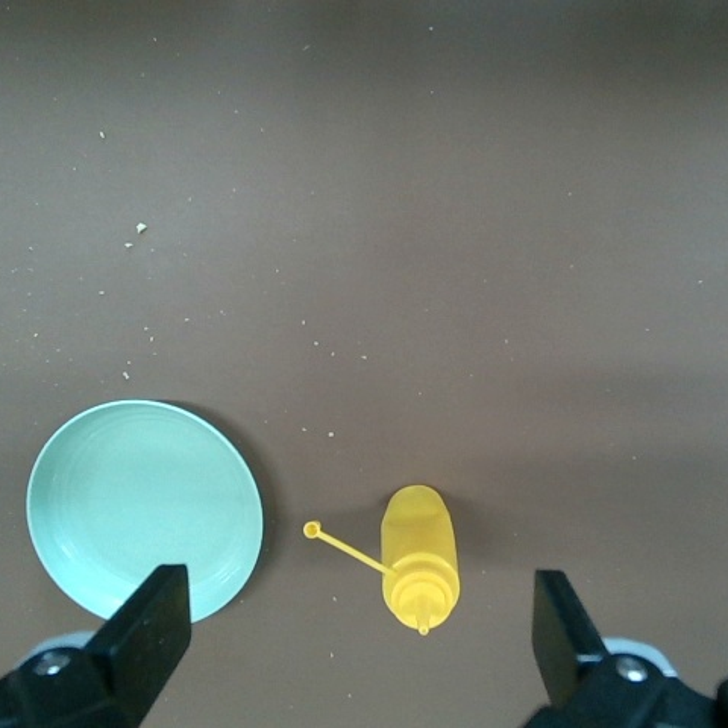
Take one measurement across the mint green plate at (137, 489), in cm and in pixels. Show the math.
True span ≈ 19.6 cm
Edge pixels: (27, 506), (260, 514)
Apparent span = sqrt((260 - 27)^2 + (514 - 506)^2) = 233 px
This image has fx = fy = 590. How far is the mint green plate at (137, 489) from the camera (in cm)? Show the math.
Depth = focal length * true span / apparent span = 590 * 19.6 / 233 = 49.6 cm
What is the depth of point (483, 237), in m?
0.47
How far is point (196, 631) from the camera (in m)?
0.53
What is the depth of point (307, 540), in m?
0.51
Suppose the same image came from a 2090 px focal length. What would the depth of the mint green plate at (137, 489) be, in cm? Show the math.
Depth = focal length * true span / apparent span = 2090 * 19.6 / 233 = 175.8 cm
